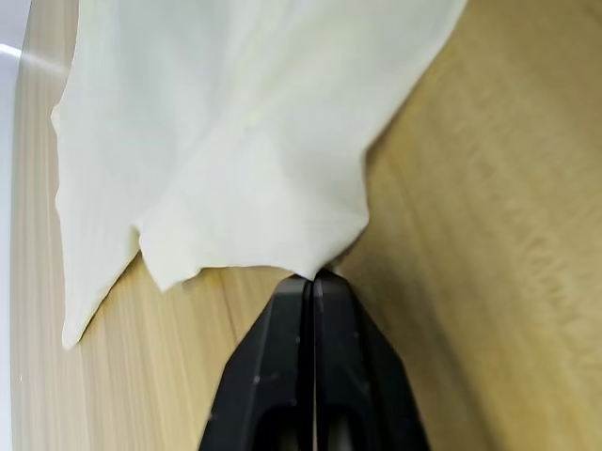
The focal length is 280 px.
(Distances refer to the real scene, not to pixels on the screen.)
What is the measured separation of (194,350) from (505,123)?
0.162 meters

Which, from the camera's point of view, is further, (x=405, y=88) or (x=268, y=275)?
(x=268, y=275)

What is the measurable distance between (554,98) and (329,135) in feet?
0.190

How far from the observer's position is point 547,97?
0.069m

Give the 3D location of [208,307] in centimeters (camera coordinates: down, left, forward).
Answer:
(3.4, 5.0, 14.6)

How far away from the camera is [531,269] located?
0.071 m

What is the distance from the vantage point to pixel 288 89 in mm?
103

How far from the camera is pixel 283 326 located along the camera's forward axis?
67 mm

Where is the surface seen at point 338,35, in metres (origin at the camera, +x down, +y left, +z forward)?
(-0.064, -0.010, 0.089)

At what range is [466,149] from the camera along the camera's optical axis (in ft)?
0.262

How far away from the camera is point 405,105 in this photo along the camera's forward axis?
84 millimetres

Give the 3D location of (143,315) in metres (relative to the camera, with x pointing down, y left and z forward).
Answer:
(0.048, 0.107, 0.188)

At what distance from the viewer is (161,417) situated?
0.164 m

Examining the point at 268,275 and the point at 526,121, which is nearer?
the point at 526,121

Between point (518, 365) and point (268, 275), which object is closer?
point (518, 365)

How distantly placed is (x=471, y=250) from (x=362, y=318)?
0.122 feet

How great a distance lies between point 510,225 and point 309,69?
0.255ft

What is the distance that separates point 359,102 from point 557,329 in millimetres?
79

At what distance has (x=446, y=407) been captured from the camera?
80 millimetres

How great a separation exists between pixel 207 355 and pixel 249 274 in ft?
0.180

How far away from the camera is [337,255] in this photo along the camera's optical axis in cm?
9.0
